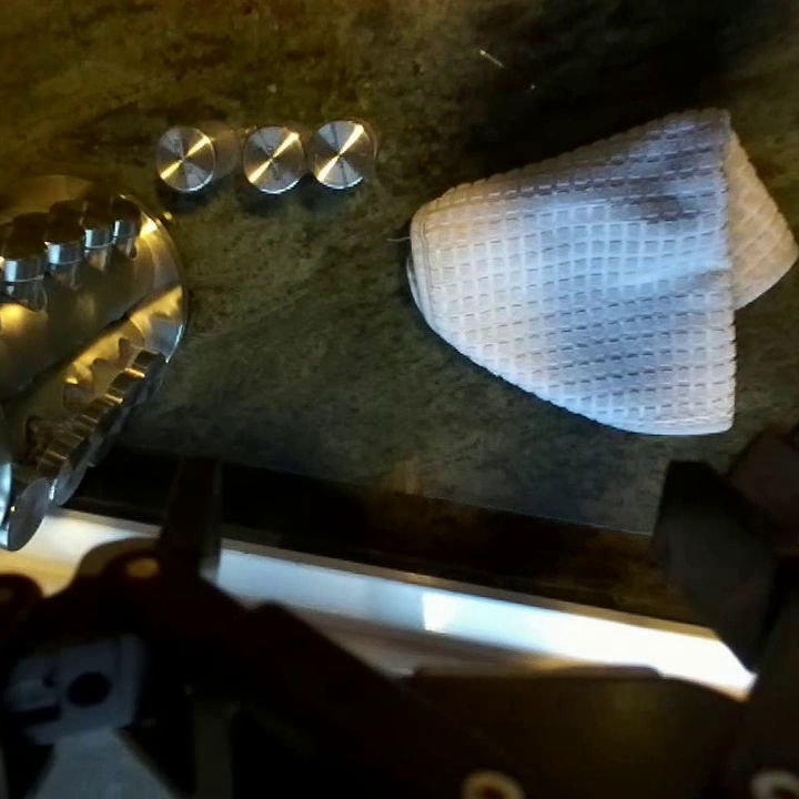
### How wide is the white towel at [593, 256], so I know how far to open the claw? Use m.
0.245

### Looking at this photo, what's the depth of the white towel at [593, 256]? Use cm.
57.3

